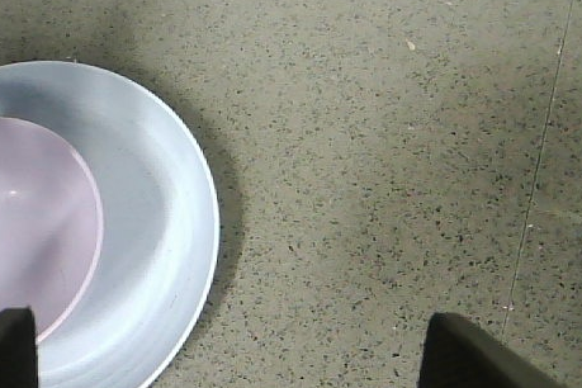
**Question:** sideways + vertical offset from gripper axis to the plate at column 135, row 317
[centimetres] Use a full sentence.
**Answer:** The alignment correction needed for the plate at column 135, row 317 in the gripper's own frame is 5.4cm left and 11.7cm down.

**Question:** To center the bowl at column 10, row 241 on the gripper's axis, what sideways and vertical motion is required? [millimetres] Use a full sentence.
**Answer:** To line the gripper up with the bowl at column 10, row 241 in its own frame, it should move 130mm left and 86mm down.

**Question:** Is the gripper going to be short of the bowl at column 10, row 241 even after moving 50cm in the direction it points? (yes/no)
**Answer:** No.

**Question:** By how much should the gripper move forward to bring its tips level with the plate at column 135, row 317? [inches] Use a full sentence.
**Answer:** Projected onto the approach axis, the distance from the fingertips to the plate at column 135, row 317 comes to 8.0in.

